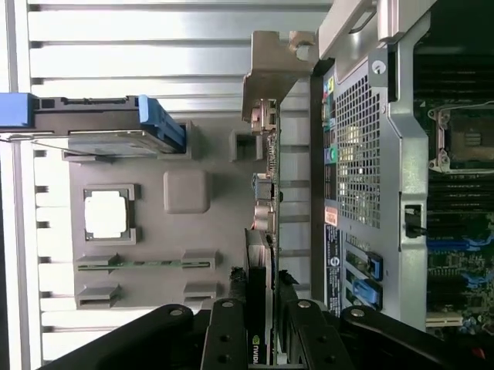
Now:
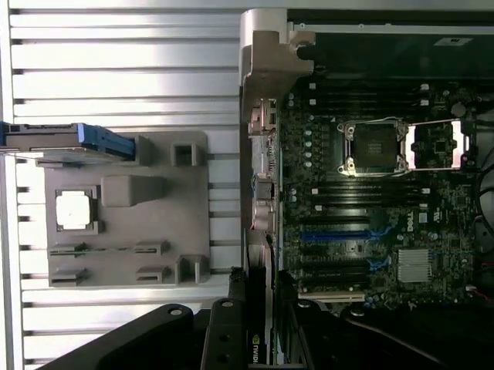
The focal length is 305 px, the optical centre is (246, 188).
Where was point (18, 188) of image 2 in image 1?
[36, 187]
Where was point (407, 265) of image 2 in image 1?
out of view
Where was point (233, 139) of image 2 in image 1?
[302, 128]
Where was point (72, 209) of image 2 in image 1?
[105, 213]
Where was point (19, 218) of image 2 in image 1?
[38, 224]
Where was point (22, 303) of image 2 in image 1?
[42, 327]
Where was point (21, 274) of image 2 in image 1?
[40, 292]
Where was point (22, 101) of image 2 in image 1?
[41, 81]
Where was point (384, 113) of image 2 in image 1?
[486, 97]
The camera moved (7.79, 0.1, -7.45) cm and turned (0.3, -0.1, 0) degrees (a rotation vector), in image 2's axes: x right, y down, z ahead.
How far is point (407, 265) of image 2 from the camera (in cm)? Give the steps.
Same point in image 1: out of view, so can't triangulate
Depth by eye ≈ 40.5 cm
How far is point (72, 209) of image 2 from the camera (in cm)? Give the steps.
Same point in image 1: (105, 213)
Lens distortion: small
With the camera's turn undone = (105, 213) rotated by (-0.3, 0.1, 0) degrees = (106, 215)
Shift in x = 106 − 72 = 34 px
Pixels from centre = 106 − 246 = -140 px
Depth = (focal length × move right − pixels from centre × move ahead) ÷ shift = (305 × 7.79 − (-140) × (-7.45)) ÷ 34 = (2375.95 − 1043) ÷ 34 = 1332.95 ÷ 34 = 39.2 cm
